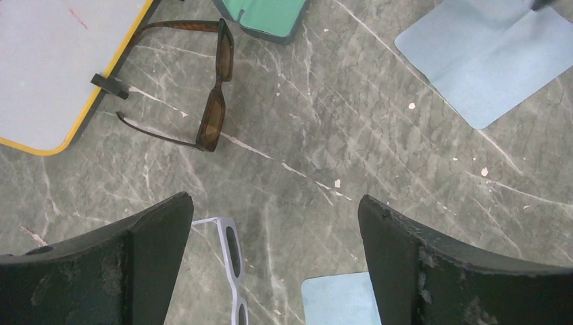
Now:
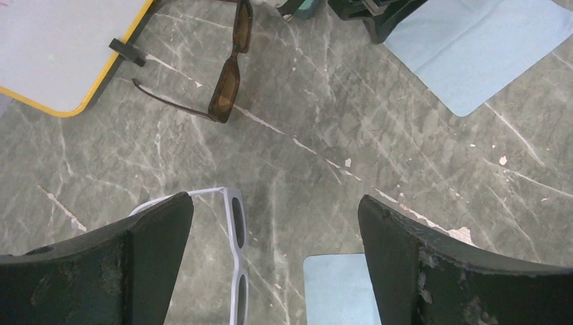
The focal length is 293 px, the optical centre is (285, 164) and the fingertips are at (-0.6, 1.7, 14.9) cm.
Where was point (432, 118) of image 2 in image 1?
[415, 135]
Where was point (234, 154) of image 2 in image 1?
[224, 181]
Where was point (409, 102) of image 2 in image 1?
[391, 121]
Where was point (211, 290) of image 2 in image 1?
[210, 322]
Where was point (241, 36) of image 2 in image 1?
[224, 65]
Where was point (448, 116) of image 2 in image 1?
[429, 132]
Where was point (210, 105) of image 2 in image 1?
[198, 136]
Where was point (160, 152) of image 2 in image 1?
[149, 184]
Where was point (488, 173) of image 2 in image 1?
[471, 185]
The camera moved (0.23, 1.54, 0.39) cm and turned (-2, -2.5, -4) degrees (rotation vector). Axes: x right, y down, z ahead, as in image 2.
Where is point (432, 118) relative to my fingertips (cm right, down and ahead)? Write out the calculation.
Same point in image 1: (415, 135)
Lens distortion: small
Corrected for the turn = (415, 135) rotated by (2, 2.5, 4) degrees = (433, 134)
Parallax in y = 134 − 118 = 16 px
Pixels from centre = 134 − 164 = -30 px
Depth = (focal length × move down − pixels from centre × move ahead) / parallax = (293 × 1.54 − (-30) × 0.39) / 16 = (451.22 − (-11.7)) / 16 = 462.92 / 16 = 28.9 cm
Right of the camera = (x − centre x) × depth / focal length = (432 − 285) × 28.9 / 293 = 14.5 cm
Down from the camera = (y − centre y) × depth / focal length = (118 − 164) × 28.9 / 293 = -4.5 cm
From the fingertips = (right, down, depth) − fingertips = (14.5, -4.5, 28.9) − (-0.6, 1.7, 14.9) = (15.1, -6.2, 14.0) cm
Would closing now pinch that exact spot? no
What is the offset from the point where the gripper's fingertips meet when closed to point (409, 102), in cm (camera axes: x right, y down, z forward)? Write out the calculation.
Same point in image 1: (391, 121)
Lens distortion: small
Corrected for the turn = (391, 121) rotated by (2, 2.5, 4) degrees = (409, 118)
Parallax in y = 118 − 102 = 16 px
Pixels from centre = 118 − 164 = -46 px
Depth = (focal length × move down − pixels from centre × move ahead) / parallax = (293 × 1.54 − (-46) × 0.39) / 16 = (451.22 − (-17.94)) / 16 = 469.16 / 16 = 29.3 cm
Right of the camera = (x − centre x) × depth / focal length = (409 − 285) × 29.3 / 293 = 12.4 cm
Down from the camera = (y − centre y) × depth / focal length = (102 − 164) × 29.3 / 293 = -6.2 cm
From the fingertips = (right, down, depth) − fingertips = (12.4, -6.2, 29.3) − (-0.6, 1.7, 14.9) = (13.0, -7.9, 14.4) cm
Would closing now pinch that exact spot? no
